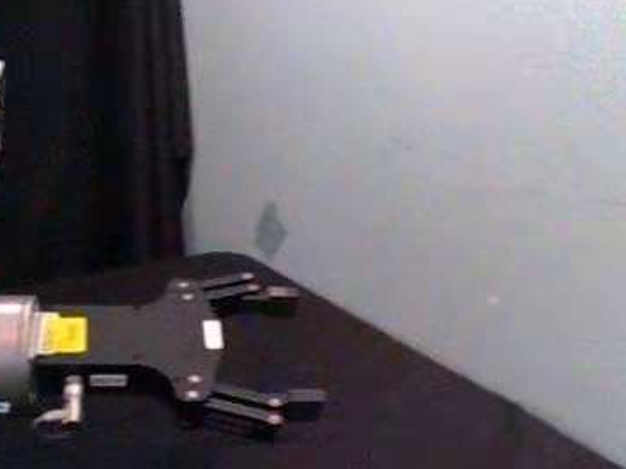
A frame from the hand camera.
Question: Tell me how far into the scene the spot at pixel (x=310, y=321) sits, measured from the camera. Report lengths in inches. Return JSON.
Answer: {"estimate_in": 27.5}

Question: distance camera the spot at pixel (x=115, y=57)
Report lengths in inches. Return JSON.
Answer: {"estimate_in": 36.1}

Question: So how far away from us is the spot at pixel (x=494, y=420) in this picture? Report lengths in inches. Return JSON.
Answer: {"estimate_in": 21.0}

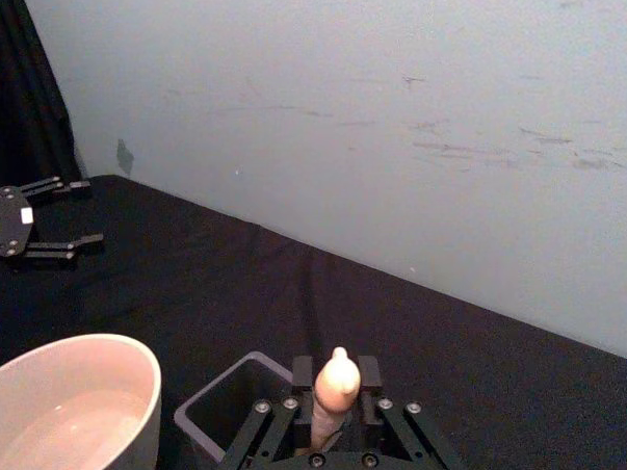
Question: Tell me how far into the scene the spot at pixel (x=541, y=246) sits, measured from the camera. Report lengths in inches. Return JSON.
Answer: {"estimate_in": 14.5}

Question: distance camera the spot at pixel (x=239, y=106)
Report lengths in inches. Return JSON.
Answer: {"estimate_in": 21.3}

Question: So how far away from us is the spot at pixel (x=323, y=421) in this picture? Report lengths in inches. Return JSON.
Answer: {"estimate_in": 5.9}

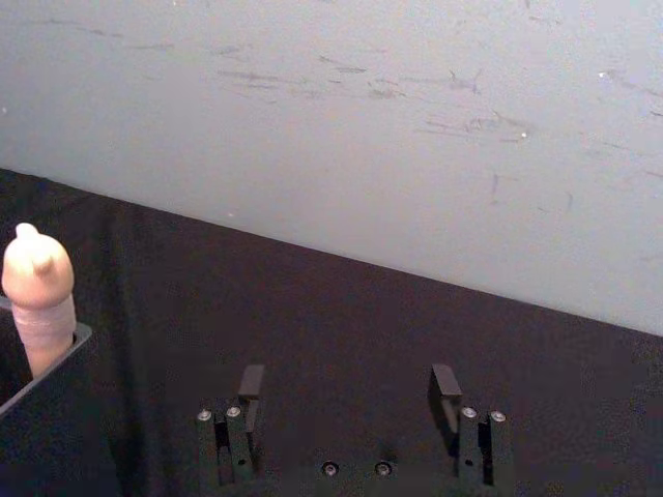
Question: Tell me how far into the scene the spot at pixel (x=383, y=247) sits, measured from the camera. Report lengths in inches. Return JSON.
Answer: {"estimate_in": 16.3}

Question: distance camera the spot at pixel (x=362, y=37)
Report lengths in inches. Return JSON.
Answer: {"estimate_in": 12.7}

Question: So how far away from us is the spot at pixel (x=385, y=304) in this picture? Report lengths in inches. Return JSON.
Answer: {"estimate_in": 14.3}

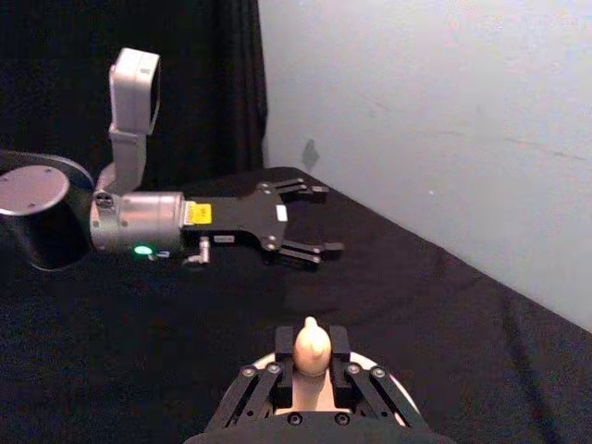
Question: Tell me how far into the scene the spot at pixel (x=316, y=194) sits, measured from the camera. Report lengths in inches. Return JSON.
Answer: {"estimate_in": 15.0}

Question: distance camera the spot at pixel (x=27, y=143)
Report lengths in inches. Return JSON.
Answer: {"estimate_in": 29.7}

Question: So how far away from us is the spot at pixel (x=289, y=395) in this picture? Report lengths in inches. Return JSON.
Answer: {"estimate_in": 5.2}

